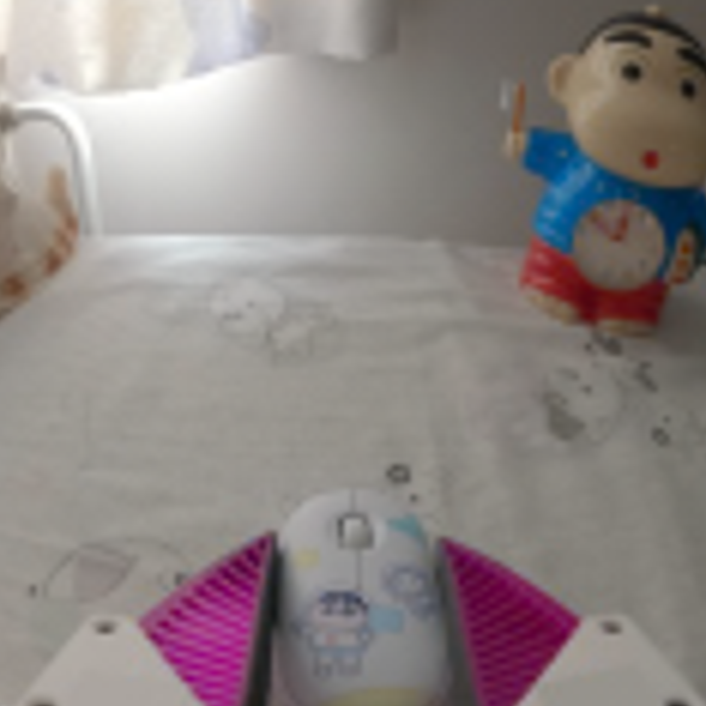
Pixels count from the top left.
Depth reading at the mouse at (365, 636)? In cm, please. Roughly is fine. Answer in JSON.
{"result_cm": 12}
Depth reading at the tabletop at (268, 395)? In cm, please. Roughly is fine. Answer in JSON.
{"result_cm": 28}
Depth reading at the spot at pixel (147, 208)? In cm, please. Roughly is fine. Answer in JSON.
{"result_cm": 66}
Depth reading at the spot at pixel (304, 564)? In cm, please. Roughly is fine. Answer in JSON.
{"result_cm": 13}
